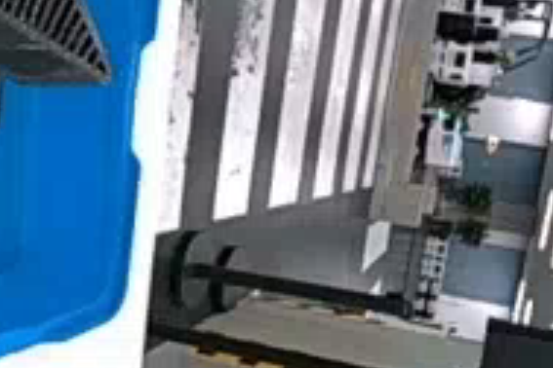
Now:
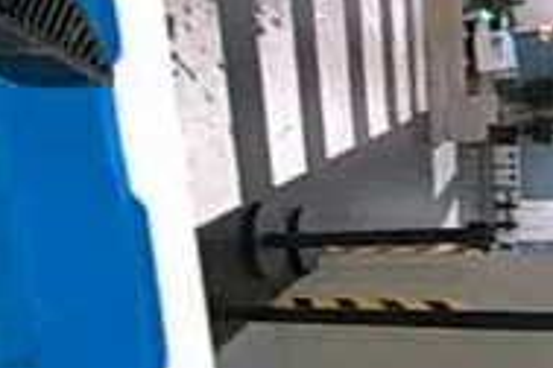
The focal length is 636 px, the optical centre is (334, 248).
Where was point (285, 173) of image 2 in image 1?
[225, 211]
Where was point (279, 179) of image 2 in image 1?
[219, 215]
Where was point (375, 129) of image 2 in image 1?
[319, 192]
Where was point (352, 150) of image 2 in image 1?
[293, 205]
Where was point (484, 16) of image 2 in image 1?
[440, 114]
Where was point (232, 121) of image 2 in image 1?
[189, 148]
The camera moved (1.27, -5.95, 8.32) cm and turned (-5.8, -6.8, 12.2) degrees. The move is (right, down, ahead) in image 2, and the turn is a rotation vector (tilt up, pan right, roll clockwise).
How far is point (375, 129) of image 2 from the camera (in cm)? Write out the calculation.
Same point in image 1: (319, 192)
Lens distortion: small
Without the rotation = (319, 192) rotated by (5.8, 6.8, -12.2) degrees = (376, 123)
Disparity in y = 123 - 129 = -6 px, too small to triangulate
Estimated depth: about 437.2 cm
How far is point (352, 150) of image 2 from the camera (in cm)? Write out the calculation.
Same point in image 1: (293, 205)
Lens distortion: small
Without the rotation = (293, 205) rotated by (5.8, 6.8, -12.2) degrees = (353, 142)
Disparity in y = 142 - 150 = -8 px, too small to triangulate
Estimated depth: about 384.5 cm
